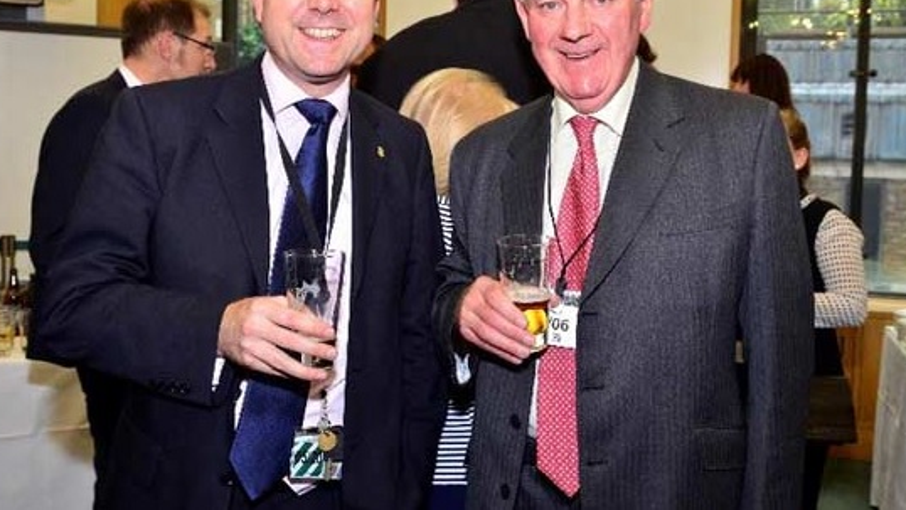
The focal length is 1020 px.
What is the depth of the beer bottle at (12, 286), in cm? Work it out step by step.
Edges: (15, 267), (8, 306)
True span ≈ 15.1 cm
Span in the image = √((15 - 8)² + (306 - 267)²) = 40 px
Distance from the camera = focal length × true span / span in the image = 1020 × 15.1 / 40 = 385.1 cm
